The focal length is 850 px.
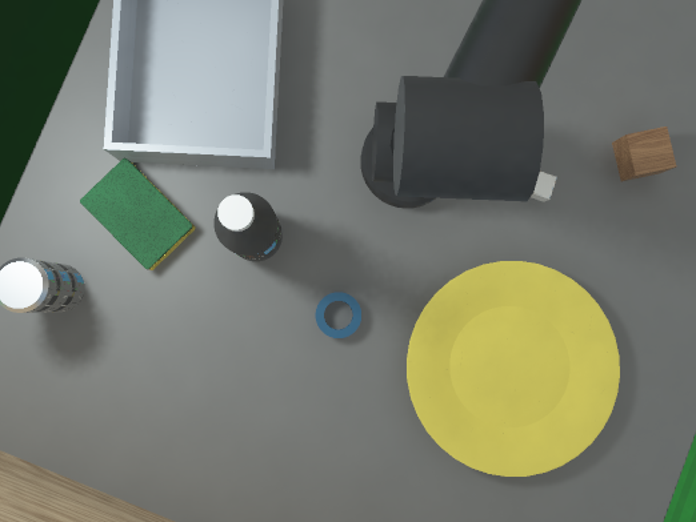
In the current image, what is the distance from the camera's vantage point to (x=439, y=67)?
972 millimetres

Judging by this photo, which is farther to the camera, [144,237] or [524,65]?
[144,237]

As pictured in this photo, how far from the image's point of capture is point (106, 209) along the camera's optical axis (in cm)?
92.3

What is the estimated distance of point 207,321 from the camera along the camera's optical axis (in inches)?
37.33

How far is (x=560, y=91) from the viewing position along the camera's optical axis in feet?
3.199

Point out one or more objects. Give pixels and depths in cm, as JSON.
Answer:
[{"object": "block", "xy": [644, 153], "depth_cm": 92.7}, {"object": "bin", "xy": [195, 59], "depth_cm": 96.1}, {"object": "plate", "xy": [512, 368], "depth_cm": 95.2}, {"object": "can", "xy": [38, 286], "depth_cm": 81.2}]

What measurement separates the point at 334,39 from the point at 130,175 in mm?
278

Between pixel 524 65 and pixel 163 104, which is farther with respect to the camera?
pixel 163 104

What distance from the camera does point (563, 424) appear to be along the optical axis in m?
0.945

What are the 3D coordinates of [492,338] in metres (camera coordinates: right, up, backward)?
(0.162, -0.087, -0.953)

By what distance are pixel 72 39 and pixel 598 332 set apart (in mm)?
1114

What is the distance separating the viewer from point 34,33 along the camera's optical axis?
140.2 centimetres

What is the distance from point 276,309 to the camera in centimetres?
95.1

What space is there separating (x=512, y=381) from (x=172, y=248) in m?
0.406

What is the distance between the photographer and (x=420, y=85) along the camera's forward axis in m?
0.537

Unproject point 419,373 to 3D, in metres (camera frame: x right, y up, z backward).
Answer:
(0.078, -0.124, -0.935)

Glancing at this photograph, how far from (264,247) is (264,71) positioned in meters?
0.250
